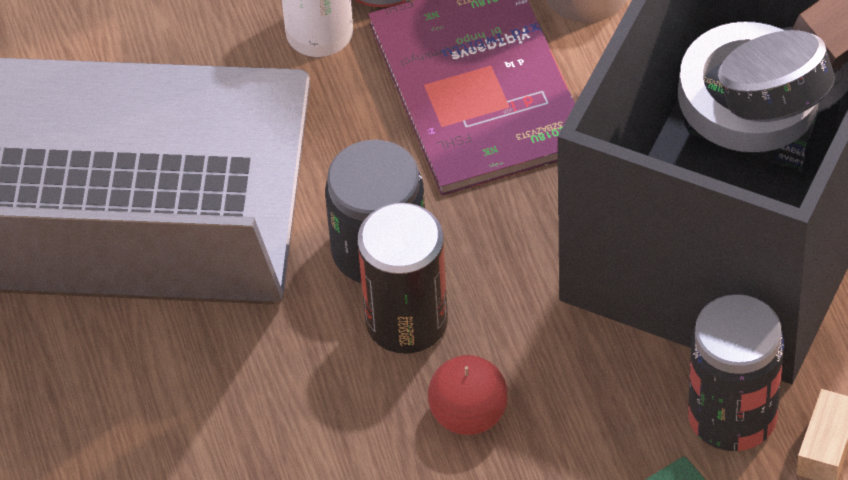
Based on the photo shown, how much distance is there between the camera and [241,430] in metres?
2.674

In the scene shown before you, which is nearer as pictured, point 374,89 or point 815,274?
point 815,274

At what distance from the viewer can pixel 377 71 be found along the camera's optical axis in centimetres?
287.4

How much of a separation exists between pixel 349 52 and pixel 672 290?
1.319ft

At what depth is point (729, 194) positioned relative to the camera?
8.254 feet

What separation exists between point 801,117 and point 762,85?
0.204 feet

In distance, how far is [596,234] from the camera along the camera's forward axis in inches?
103.69

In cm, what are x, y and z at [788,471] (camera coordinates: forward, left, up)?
(263.3, -28.2, -17.9)

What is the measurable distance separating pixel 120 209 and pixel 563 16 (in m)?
0.417

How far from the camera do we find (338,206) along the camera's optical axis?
2.678 meters

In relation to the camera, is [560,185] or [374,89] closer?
[560,185]

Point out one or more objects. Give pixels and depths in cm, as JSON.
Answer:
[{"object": "laptop", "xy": [148, 166], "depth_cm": 281.0}, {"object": "book", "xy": [475, 86], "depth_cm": 284.3}]

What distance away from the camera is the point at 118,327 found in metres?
2.735

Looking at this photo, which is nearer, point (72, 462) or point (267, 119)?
point (72, 462)

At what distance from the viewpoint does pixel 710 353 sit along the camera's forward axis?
255.0cm

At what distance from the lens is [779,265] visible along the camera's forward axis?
100.68 inches

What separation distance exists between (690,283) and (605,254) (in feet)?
0.234

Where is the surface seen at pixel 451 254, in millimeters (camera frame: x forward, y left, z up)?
(2763, -22, -12)
